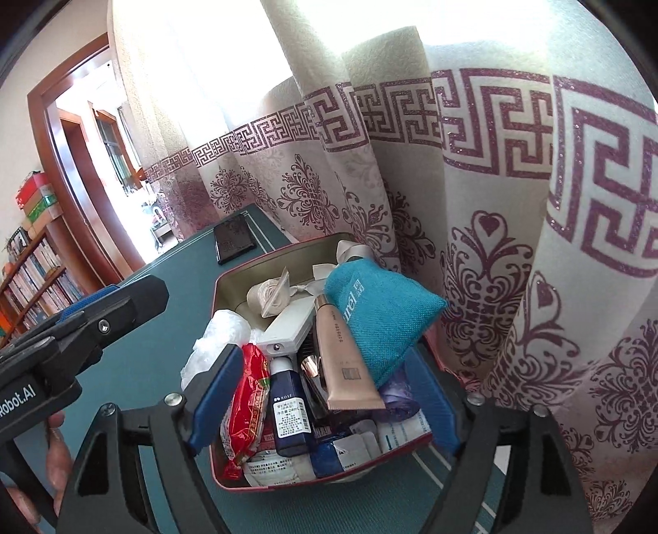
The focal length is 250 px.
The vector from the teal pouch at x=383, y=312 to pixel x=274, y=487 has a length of 0.134 m.
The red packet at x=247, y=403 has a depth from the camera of 0.165 m.
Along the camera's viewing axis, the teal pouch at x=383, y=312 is 0.152 m out.
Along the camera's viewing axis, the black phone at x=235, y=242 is 0.452 m out.
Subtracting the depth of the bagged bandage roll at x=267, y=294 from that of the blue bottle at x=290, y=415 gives -0.112 m.
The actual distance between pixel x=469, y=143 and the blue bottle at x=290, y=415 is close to 0.190 m.
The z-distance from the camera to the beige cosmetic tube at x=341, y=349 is 0.155 m.
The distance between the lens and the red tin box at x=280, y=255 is 0.304 m.
